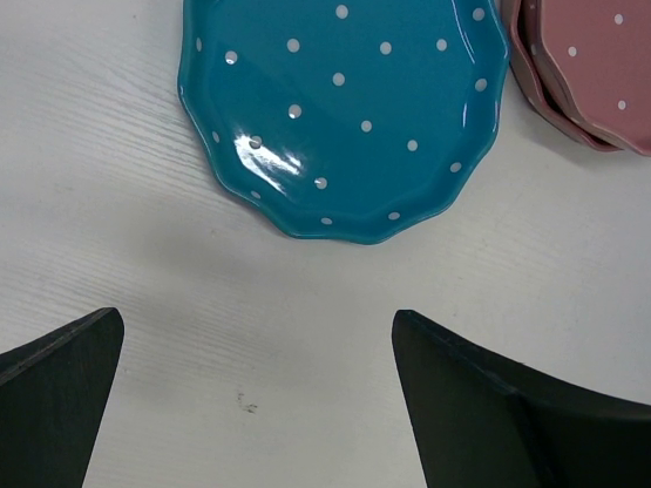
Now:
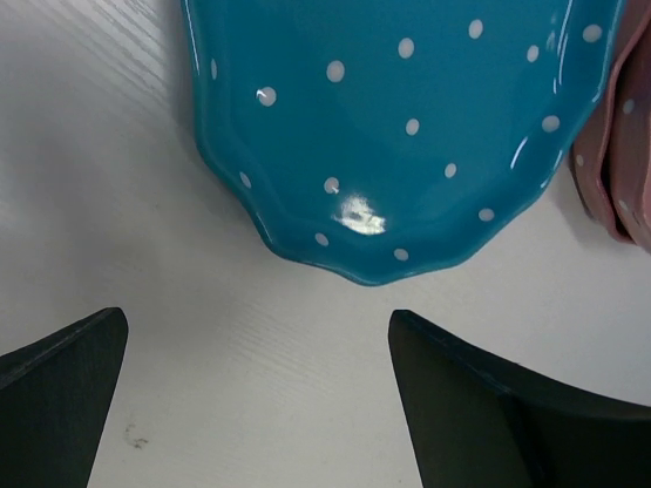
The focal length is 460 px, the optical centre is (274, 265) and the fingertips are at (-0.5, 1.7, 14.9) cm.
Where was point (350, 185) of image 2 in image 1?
[336, 178]
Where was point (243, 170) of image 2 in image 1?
[253, 188]
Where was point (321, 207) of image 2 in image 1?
[320, 198]
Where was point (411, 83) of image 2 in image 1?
[353, 99]
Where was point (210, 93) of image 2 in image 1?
[217, 151]
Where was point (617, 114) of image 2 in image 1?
[532, 57]
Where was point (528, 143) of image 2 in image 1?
[469, 104]
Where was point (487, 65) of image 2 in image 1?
[408, 65]
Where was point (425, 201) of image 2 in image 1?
[400, 172]
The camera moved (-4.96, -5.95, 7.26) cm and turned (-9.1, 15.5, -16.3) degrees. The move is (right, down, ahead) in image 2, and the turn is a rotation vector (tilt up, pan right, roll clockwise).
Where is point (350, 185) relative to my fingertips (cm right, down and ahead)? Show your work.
Match in image 1: (336, 178)
Lens distortion: small
Without the rotation = (336, 178) rotated by (9.1, -15.5, 16.3) degrees = (246, 105)
Shift in x = 246 − 350 = -104 px
Pixels from centre = 246 − 274 = -28 px
Depth = (focal length × move right − pixels from centre × move ahead) / shift = (460 × (-4.96) − (-28) × 7.26) / (-104) = (-2281.6 − (-203.28)) / (-104) = -2078.32 / (-104) = 20.0 cm
Right of the camera = (x − centre x) × depth / focal length = (350 − 274) × 20.0 / 460 = 3.3 cm
Down from the camera = (y − centre y) × depth / focal length = (185 − 265) × 20.0 / 460 = -3.5 cm
From the fingertips = (right, down, depth) − fingertips = (3.3, -3.5, 20.0) − (-0.5, 1.7, 14.9) = (3.8, -5.2, 5.1) cm
If I closed now, would that point be between the fingertips? no
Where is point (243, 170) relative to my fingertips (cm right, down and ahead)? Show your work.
Match in image 1: (253, 188)
Lens distortion: small
Without the rotation = (253, 188) rotated by (9.1, -15.5, 16.3) degrees = (158, 84)
Shift in y = 84 − 170 = -86 px
Pixels from centre = 84 − 265 = -181 px
Depth = (focal length × move down − pixels from centre × move ahead) / shift = (460 × (-5.95) − (-181) × 7.26) / (-86) = (-2737 − (-1314.06)) / (-86) = -1422.94 / (-86) = 16.5 cm
Right of the camera = (x − centre x) × depth / focal length = (243 − 274) × 16.5 / 460 = -1.1 cm
Down from the camera = (y − centre y) × depth / focal length = (170 − 265) × 16.5 / 460 = -3.4 cm
From the fingertips = (right, down, depth) − fingertips = (-1.1, -3.4, 16.5) − (-0.5, 1.7, 14.9) = (-0.6, -5.1, 1.6) cm
If I closed now, would that point be between the fingertips? no
